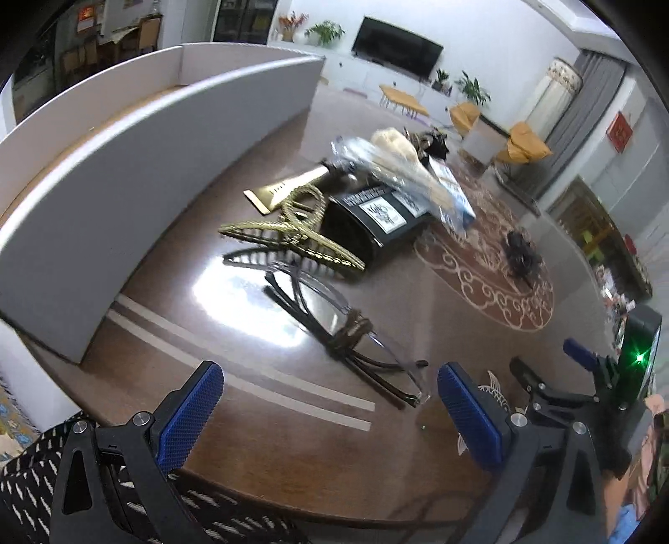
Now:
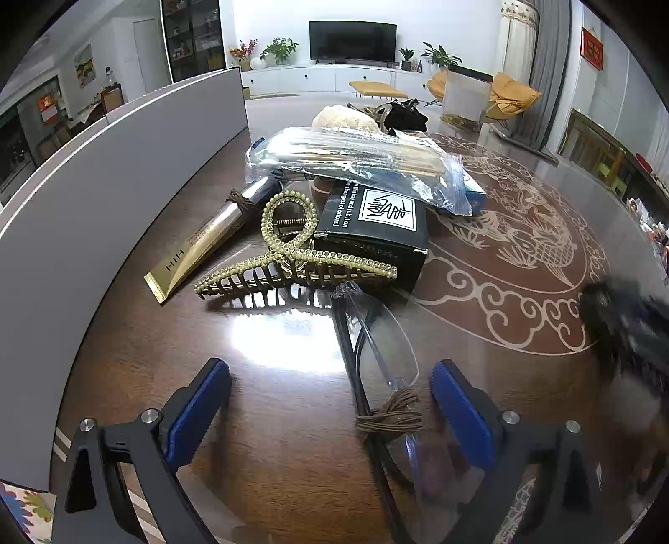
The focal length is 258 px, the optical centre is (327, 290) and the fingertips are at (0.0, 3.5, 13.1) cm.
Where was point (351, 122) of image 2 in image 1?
[401, 147]
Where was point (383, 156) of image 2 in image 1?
[421, 184]
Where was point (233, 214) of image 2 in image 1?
[325, 174]
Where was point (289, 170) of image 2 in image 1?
[362, 168]
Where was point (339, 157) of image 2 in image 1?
[394, 172]
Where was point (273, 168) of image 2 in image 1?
[352, 162]
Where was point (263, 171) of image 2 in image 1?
[343, 161]
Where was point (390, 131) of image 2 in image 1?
[424, 156]
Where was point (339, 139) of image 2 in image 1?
[394, 160]
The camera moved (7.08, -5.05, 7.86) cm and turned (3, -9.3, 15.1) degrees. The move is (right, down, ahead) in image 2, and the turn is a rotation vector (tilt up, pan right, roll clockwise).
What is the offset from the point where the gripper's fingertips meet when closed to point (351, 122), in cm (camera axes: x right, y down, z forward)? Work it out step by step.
Same point in image 1: (401, 147)
Lens distortion: too large to triangulate
Depth: about 16.9 cm
Right of the camera: about 1.9 cm
Down from the camera: about -13.0 cm
Offset = (right, down, depth) - fingertips = (1.9, -13.0, 16.9) - (0.0, 3.5, 13.1) = (1.9, -16.5, 3.8) cm
Would closing now pinch that exact spot? no
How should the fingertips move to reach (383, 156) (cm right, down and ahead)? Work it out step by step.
Same point in image 1: (421, 184)
Lens distortion: too large to triangulate
Depth: about 14.3 cm
Right of the camera: about 3.5 cm
Down from the camera: about -8.4 cm
Offset = (right, down, depth) - fingertips = (3.5, -8.4, 14.3) - (0.0, 3.5, 13.1) = (3.5, -11.9, 1.2) cm
Would closing now pinch that exact spot? no
